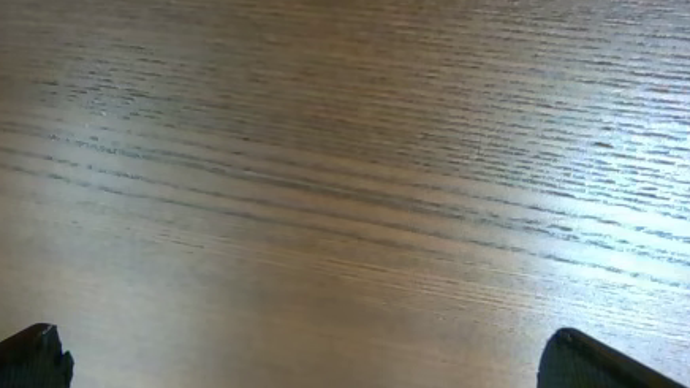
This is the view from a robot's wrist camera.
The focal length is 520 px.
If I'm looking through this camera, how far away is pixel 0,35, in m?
approximately 0.157 m
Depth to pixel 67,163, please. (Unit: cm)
approximately 19.2 cm
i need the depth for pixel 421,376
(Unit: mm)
approximately 245 mm
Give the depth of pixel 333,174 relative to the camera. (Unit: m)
approximately 0.173 m
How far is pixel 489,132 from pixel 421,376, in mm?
approximately 138 mm
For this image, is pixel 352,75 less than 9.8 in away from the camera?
yes
